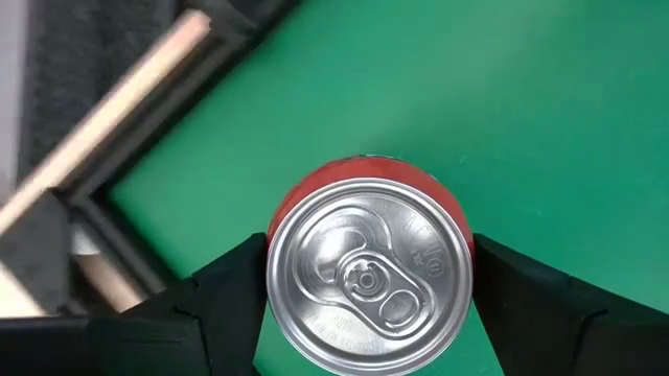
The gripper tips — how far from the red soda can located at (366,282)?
2.3 centimetres.
